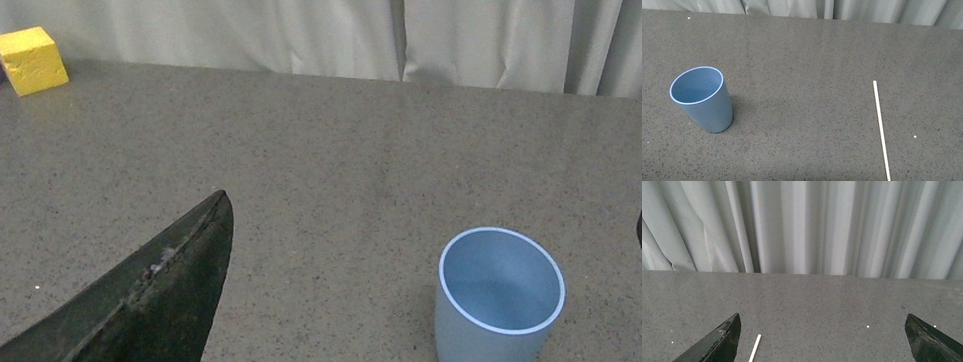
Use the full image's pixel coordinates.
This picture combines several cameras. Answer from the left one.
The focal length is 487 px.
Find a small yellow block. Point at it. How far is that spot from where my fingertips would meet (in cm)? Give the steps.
Where the fingertips would meet: pixel (430, 222), depth ~ 10.2 cm
Small yellow block: pixel (31, 59), depth ~ 61.0 cm
Ahead = object depth - fingertip depth = 61.0 - 10.2 = 50.8 cm
Right of the fingertips ~ -46.1 cm
Down from the fingertips ~ -9.7 cm
Distance = sqrt(ahead**2 + right**2 + down**2) = sqrt(50.8**2 + (-46.1)**2 + (-9.7)**2) = 69.3 cm
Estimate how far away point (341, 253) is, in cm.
43.5
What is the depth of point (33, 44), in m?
0.611
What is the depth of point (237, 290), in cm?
39.8
